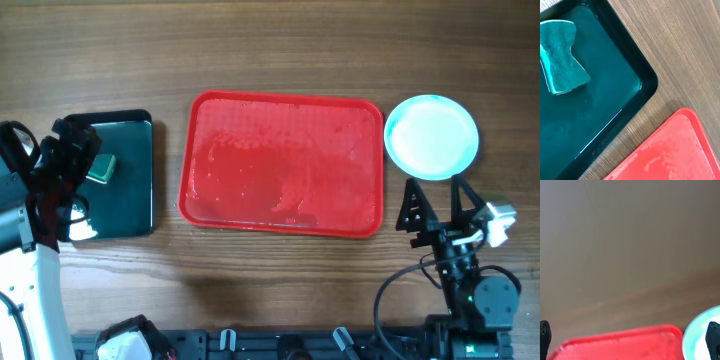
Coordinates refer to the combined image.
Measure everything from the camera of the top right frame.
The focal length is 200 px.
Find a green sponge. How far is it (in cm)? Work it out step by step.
Position in the image: (561, 65)
Opposite edges: (549, 20), (569, 91)
Apparent size = √((569 − 549)² + (91 − 20)²) = 74 px
True size ≈ 8.9 cm
Distance from the camera = focal length × true size ÷ apparent size = 200 × 8.9 ÷ 74 = 24.1 cm
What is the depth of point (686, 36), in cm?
43.3
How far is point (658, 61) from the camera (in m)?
0.388
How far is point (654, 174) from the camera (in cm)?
37.5
